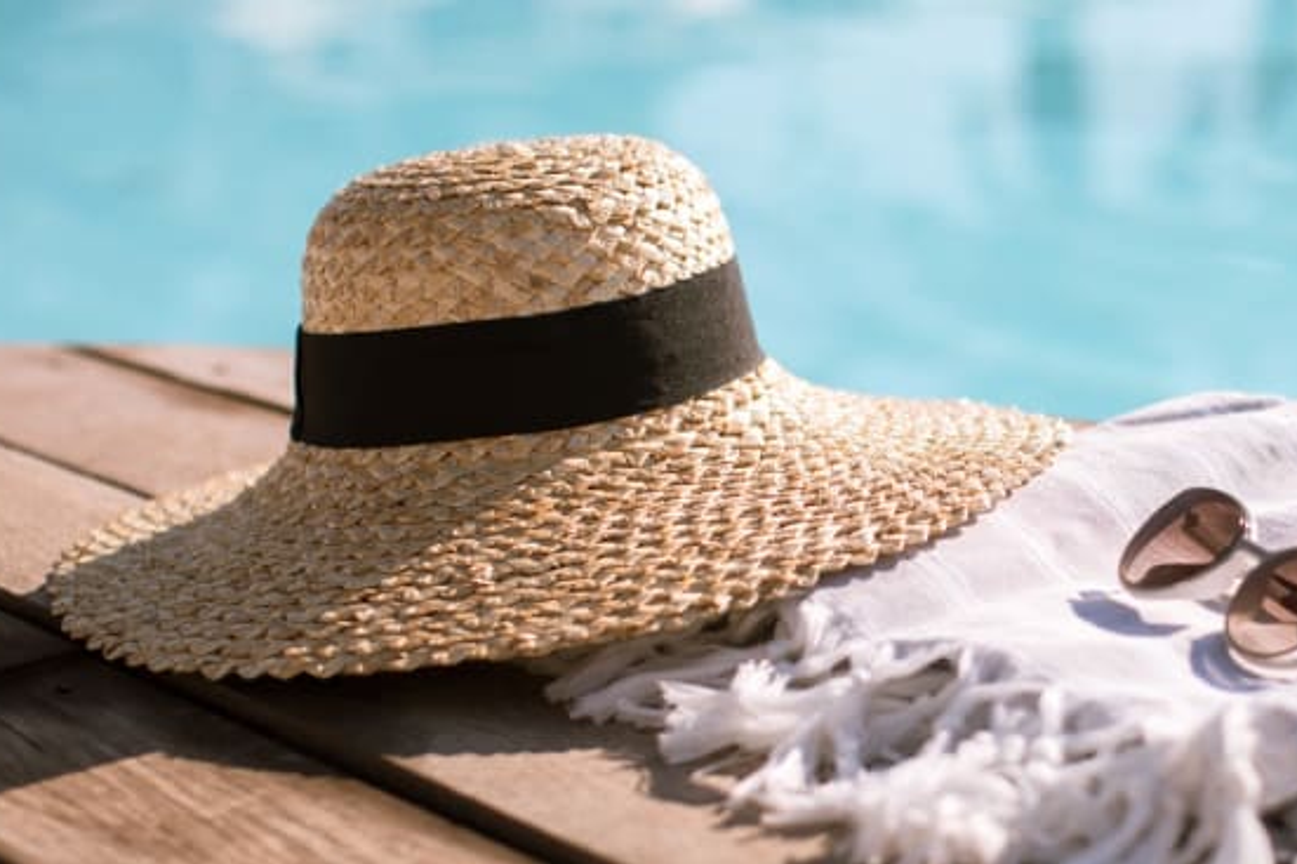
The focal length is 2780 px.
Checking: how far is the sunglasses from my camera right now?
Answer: ~1.070 m
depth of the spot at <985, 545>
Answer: ~1.168 m
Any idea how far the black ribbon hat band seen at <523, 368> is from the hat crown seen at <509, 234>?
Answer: ~0.056 m
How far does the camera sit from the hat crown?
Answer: ~1.166 m
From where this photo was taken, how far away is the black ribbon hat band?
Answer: ~1.171 m
